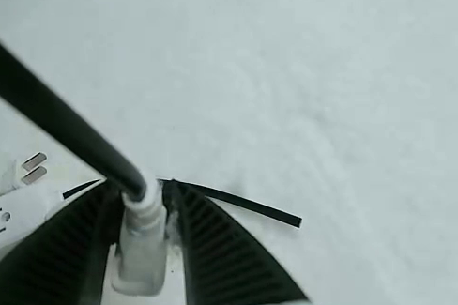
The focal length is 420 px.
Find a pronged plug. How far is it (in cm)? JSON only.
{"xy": [26, 167], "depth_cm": 24.7}
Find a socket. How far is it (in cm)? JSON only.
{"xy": [1, 225], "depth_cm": 22.3}
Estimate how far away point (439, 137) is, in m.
0.201
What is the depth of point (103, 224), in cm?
11.3
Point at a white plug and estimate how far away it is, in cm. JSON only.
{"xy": [140, 245], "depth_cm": 11.9}
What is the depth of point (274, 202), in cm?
20.9
